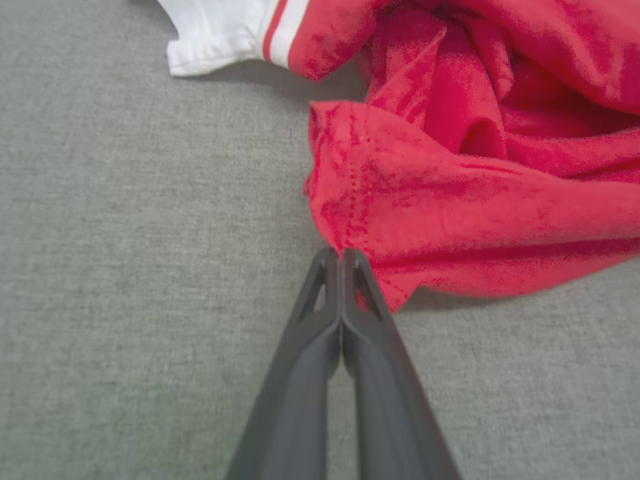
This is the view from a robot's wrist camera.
How far apart, point to point, are the garment at (x=528, y=171) and the spot at pixel (x=604, y=129), in inches?
roughly 2.9 in

In terms of distance from the camera, does the spot at pixel (x=237, y=169) exceed the garment at (x=528, y=171)? Answer yes or no.
yes

Report the depth value at the spot at pixel (x=613, y=377). Use inches.
roughly 4.9 in

Camera-to-spot at pixel (x=338, y=228) range, in inches?
roughly 4.5 in

How far does the spot at pixel (x=216, y=33) lie from the point of view of this shot, in inches?
roughly 6.5 in

Could you estimate how far the spot at pixel (x=604, y=129) is from the camera, in inches?
roughly 6.2 in

What is the range offset of the spot at pixel (x=252, y=55) behind the spot at pixel (x=167, y=446), in inches?
roughly 2.1 in

For the log: distance between the spot at pixel (x=613, y=377) and the spot at pixel (x=252, y=55), in inches?
roughly 7.1 in

